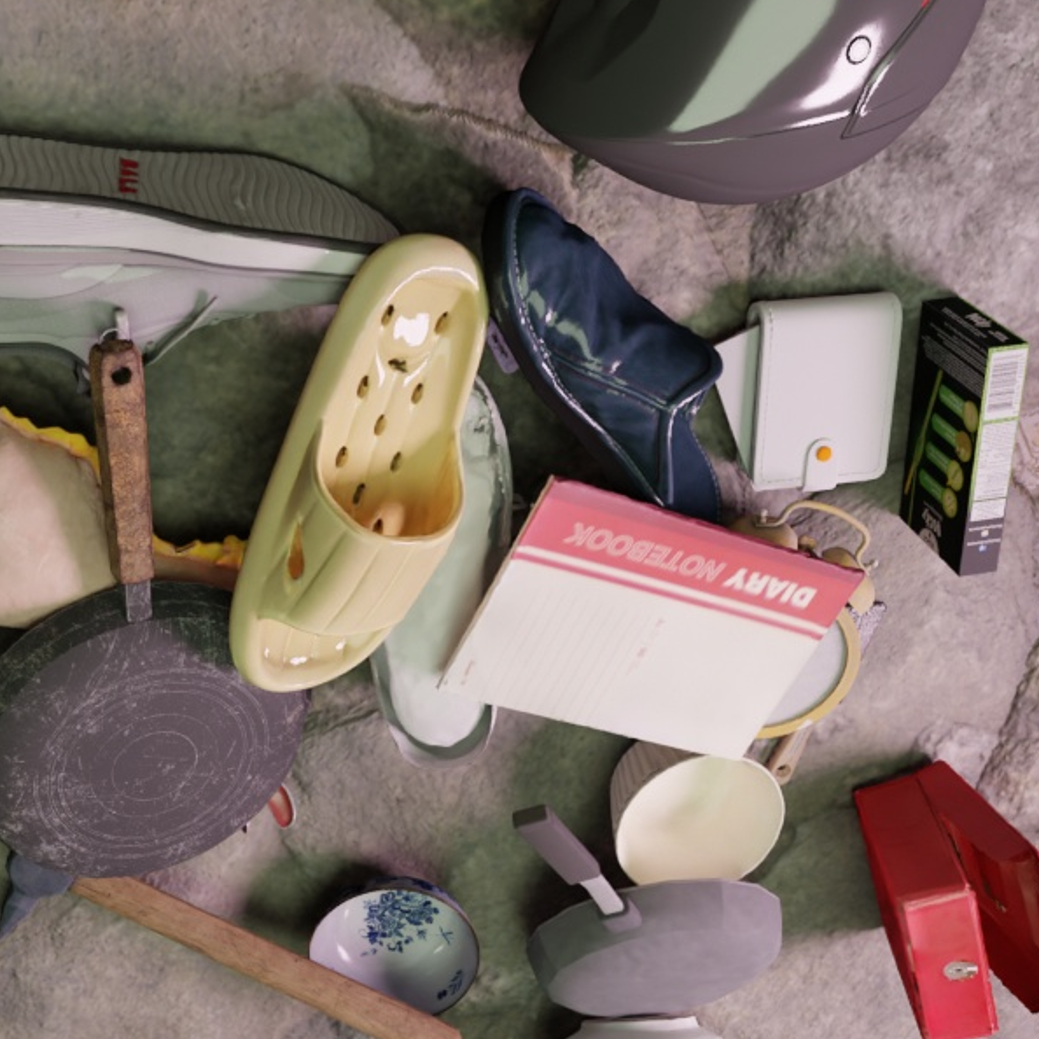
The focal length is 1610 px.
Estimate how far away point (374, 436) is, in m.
0.784
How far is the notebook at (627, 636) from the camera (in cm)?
92.3
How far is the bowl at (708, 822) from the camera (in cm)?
107.0
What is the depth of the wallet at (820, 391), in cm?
95.5
